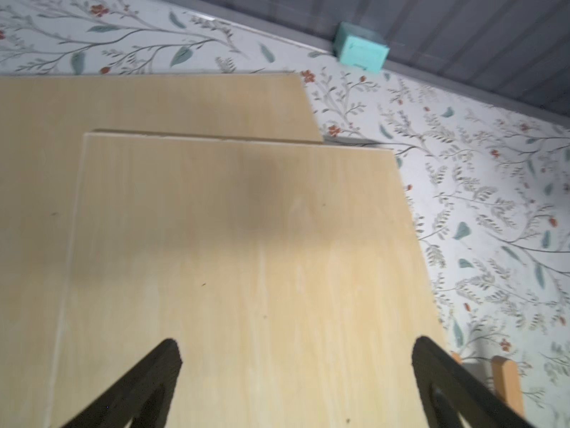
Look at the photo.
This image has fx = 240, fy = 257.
(1) Current distance from fingertips to the board at (x=248, y=250)?
a: 0.066 m
b: 0.116 m
Solution: b: 0.116 m
